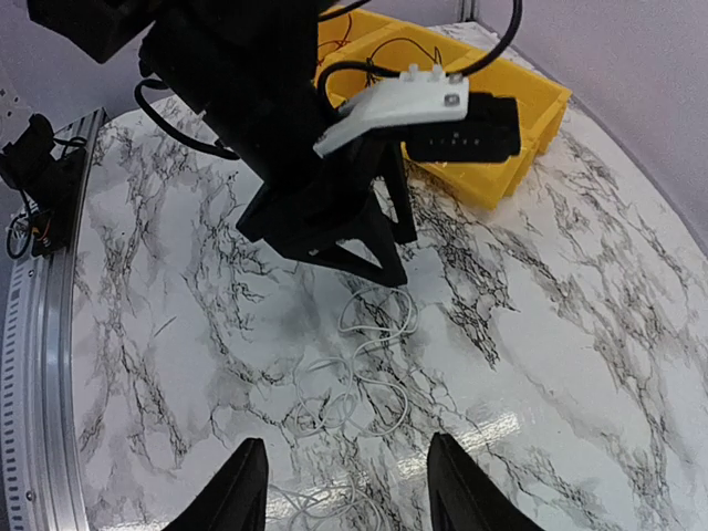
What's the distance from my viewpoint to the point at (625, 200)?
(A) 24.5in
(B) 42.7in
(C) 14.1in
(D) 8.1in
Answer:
(C)
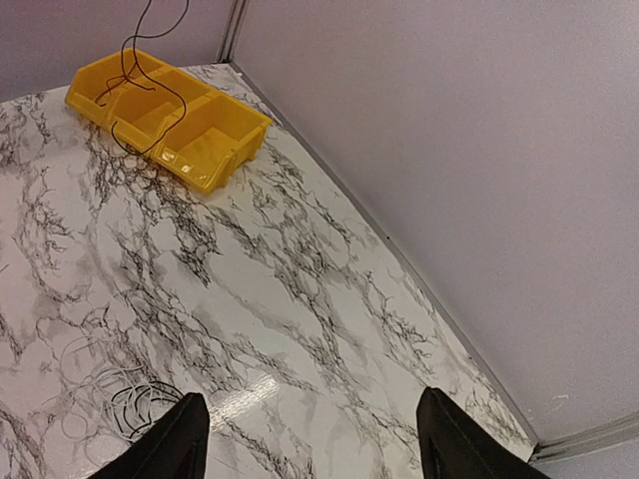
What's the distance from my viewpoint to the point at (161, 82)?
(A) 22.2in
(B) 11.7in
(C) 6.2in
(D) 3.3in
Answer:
(A)
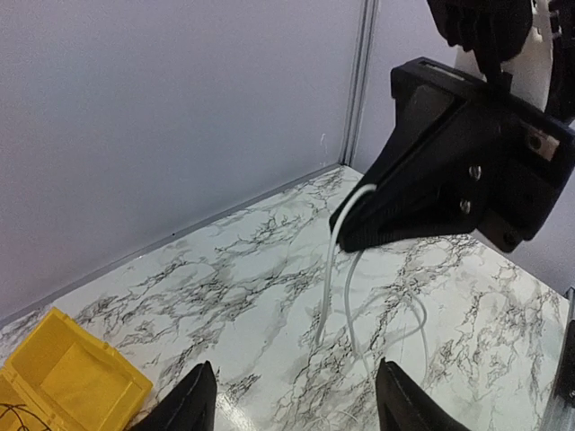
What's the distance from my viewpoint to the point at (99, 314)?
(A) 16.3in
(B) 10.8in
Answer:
(A)
